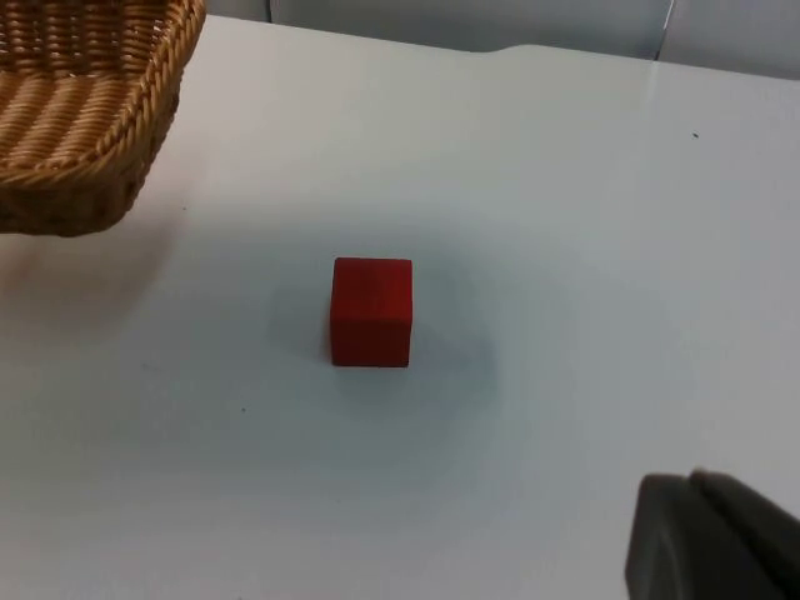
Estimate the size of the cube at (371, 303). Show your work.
True size: about 6.7 cm
Edge pixels: (371, 259), (371, 366)
Size in the image = 366 - 259 = 107 px
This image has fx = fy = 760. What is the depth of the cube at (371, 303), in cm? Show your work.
Distance from the camera = focal length * true size / size in the image = 760 * 6.7 / 107 = 47.6 cm
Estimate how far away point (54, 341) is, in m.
0.488
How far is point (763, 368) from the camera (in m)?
0.490
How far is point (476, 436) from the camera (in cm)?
44.8
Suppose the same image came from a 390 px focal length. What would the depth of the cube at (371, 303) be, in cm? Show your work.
Distance from the camera = focal length * true size / size in the image = 390 * 6.7 / 107 = 24.4 cm
